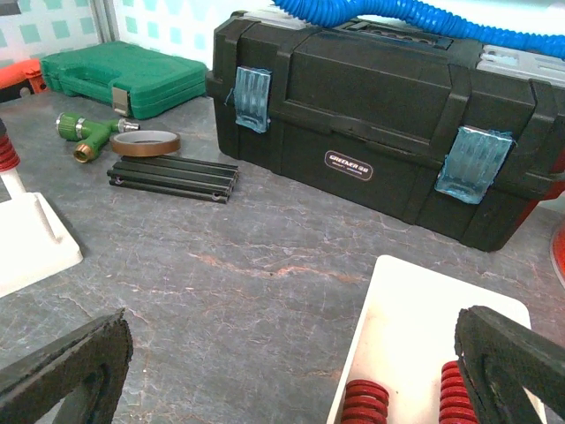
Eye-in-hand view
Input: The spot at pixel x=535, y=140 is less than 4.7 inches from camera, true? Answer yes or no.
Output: No.
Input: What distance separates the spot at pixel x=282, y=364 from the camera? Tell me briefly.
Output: Looks like 10.6 inches.
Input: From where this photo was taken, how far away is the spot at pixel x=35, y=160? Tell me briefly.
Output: 18.0 inches, roughly.
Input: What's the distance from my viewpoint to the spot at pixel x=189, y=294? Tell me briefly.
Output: Somewhere near 12.3 inches.
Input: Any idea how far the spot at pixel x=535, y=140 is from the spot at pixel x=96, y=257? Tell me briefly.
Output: Just about 16.5 inches.
